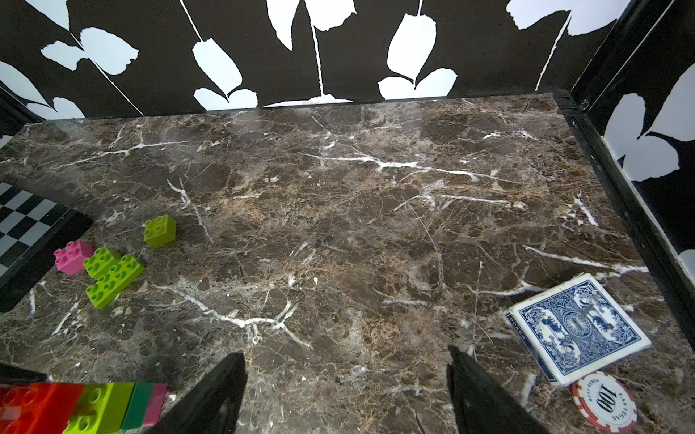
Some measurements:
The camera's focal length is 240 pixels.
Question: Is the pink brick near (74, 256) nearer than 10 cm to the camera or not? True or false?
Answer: false

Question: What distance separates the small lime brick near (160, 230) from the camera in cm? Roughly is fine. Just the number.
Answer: 34

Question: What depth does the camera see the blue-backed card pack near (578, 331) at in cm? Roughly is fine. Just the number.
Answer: 22

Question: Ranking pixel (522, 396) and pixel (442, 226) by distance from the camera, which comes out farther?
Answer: pixel (442, 226)

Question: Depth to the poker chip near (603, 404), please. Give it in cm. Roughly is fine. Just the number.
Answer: 21

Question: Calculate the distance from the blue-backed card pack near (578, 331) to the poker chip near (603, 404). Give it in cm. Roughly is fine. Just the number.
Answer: 5

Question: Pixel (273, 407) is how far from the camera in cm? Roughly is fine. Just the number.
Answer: 24

